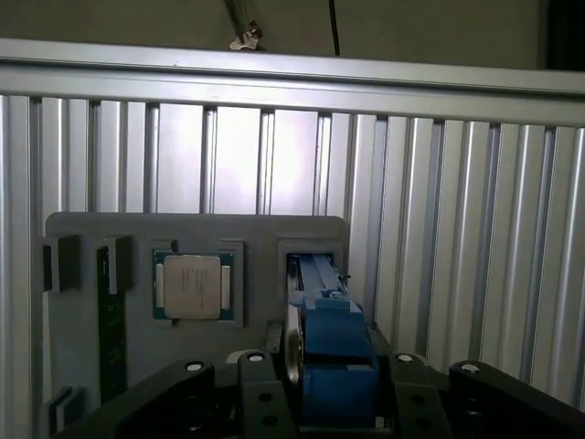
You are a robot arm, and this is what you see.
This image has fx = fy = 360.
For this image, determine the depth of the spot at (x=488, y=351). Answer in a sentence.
Seen from the camera, the spot at (x=488, y=351) lies at a depth of 26.1 cm.

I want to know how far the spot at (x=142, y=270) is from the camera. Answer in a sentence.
The camera depth at the spot at (x=142, y=270) is 24.1 cm.

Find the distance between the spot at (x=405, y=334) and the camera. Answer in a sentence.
The camera's distance to the spot at (x=405, y=334) comes out to 25.9 cm.

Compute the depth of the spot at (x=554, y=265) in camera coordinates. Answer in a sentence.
The spot at (x=554, y=265) has a depth from the camera of 25.8 cm.

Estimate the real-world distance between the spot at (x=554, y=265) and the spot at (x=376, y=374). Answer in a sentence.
The direct distance between the spot at (x=554, y=265) and the spot at (x=376, y=374) works out to 22.8 cm.

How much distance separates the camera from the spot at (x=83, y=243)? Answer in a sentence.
The range from the camera to the spot at (x=83, y=243) is 23.8 cm.

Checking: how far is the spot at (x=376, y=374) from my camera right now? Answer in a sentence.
From the lens, the spot at (x=376, y=374) is about 10.2 cm away.

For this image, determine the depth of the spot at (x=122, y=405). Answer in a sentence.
Looking through the camera, the spot at (x=122, y=405) is about 8.5 cm away.

